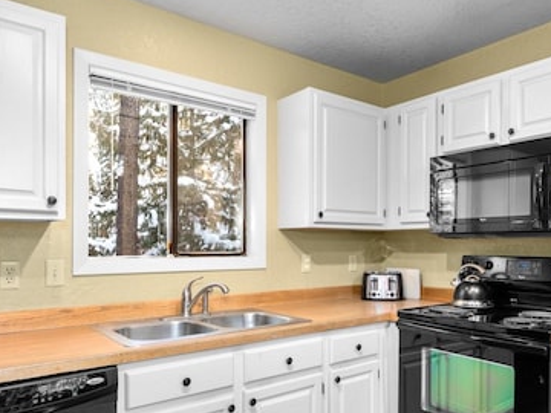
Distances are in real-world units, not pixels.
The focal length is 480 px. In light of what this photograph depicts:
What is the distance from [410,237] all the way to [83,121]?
2148 millimetres

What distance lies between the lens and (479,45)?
2.91m

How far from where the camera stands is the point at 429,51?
9.93 ft

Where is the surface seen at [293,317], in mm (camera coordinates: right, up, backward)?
(95, -564, -2406)

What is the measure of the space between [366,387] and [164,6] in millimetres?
2213

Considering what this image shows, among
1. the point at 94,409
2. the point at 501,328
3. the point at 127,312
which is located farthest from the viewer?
the point at 127,312

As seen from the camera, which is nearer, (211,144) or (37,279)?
(37,279)

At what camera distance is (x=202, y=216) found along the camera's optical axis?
9.19 feet

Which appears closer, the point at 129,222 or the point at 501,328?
the point at 501,328

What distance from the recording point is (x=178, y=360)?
1.84 metres

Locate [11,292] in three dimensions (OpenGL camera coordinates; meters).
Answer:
(-1.11, -0.38, -2.16)

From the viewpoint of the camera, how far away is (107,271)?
2.39 m

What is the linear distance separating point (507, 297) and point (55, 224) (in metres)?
2.35

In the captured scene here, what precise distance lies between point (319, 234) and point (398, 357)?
101 cm

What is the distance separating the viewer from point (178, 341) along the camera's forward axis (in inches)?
72.9

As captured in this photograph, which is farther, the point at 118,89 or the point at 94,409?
the point at 118,89

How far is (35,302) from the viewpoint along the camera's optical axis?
221 cm

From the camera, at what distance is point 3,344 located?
1870 millimetres

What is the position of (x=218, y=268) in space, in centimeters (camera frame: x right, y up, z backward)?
(-31, -35, -272)

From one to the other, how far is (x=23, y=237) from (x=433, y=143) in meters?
2.17

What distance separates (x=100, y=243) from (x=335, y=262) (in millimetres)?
1491

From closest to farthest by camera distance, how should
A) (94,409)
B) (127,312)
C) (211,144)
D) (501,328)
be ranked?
1. (94,409)
2. (501,328)
3. (127,312)
4. (211,144)

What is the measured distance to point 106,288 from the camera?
2386 mm
